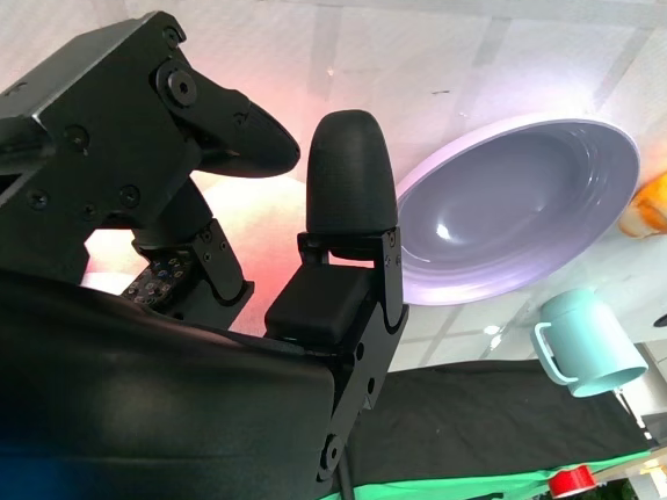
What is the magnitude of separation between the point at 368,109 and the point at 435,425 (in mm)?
767

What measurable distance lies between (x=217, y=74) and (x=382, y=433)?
0.765 metres

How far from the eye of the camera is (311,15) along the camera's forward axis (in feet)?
0.669

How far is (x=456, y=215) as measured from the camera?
336mm

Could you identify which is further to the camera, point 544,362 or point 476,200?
point 544,362

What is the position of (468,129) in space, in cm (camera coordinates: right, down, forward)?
(8.1, -7.3, 27.6)

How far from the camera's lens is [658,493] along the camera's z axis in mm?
2047

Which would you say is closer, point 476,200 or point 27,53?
point 27,53

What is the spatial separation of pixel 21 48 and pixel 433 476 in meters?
0.854

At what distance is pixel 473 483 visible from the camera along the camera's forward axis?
852 millimetres

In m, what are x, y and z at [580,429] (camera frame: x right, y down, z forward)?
(0.528, 0.384, 0.942)

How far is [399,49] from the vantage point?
0.739ft

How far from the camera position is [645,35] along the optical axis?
24.8 cm

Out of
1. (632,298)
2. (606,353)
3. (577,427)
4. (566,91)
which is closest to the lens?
(566,91)

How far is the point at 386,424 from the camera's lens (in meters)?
0.852

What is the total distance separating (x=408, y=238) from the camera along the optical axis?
0.339 m

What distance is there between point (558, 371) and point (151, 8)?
45.8 cm

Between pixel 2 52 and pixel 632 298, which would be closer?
pixel 2 52

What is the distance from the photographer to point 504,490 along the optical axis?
0.968m

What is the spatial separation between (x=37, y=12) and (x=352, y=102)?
0.140 metres

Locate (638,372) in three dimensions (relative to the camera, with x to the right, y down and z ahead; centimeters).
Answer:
(31.2, 12.6, 45.0)

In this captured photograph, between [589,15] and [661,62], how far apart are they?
0.071 meters

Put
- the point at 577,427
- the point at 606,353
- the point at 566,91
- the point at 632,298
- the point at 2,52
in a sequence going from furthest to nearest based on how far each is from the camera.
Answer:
1. the point at 577,427
2. the point at 632,298
3. the point at 606,353
4. the point at 566,91
5. the point at 2,52
